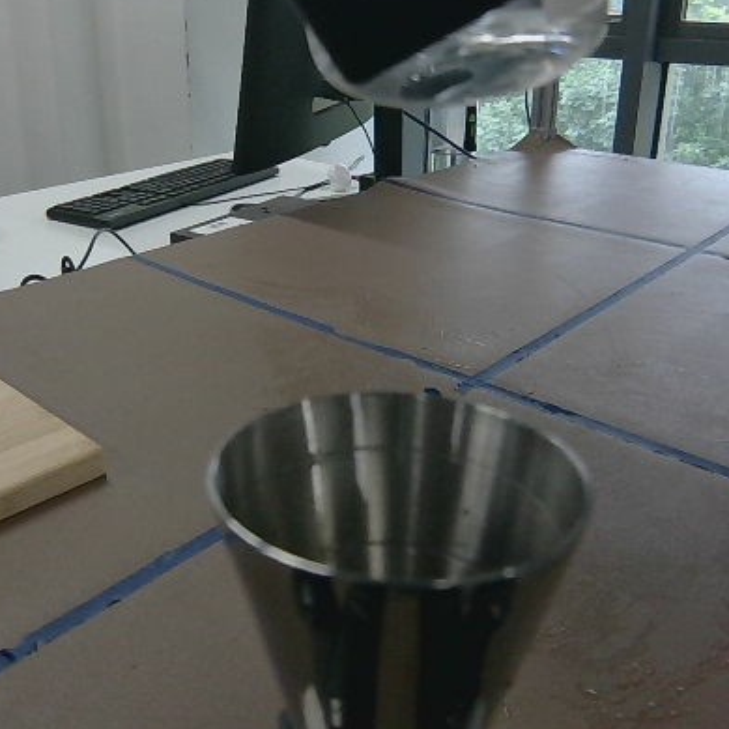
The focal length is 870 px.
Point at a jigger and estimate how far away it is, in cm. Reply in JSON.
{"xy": [376, 608], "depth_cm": 13.2}
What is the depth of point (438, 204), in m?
1.044
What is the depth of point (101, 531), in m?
0.438
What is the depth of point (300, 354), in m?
0.639
